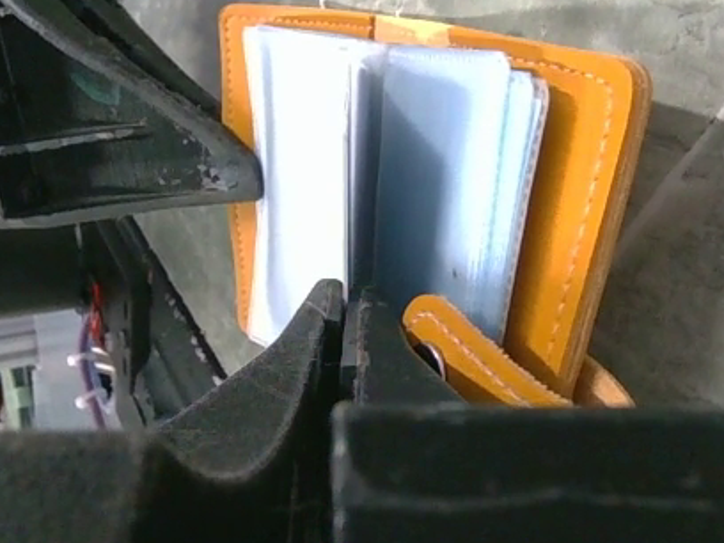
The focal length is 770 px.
Compare the depth of pixel <595, 41> and pixel <224, 311>. Which is farther? pixel <224, 311>
How far does pixel <309, 329> lie from the point of view of this shot? [centimetres] Number only. 11.7
Has pixel <527, 329> got more than 30 centimeters of space between it and the camera? no
Say how far pixel <595, 41> is from pixel <527, 329>. [centimetres] Number only. 5.0
what's the real distance pixel <380, 334> to pixel <224, 311>
[centimetres] Number only. 19.6
what is distance of pixel <380, 334> to the camera
[centimetres] Number only. 11.6
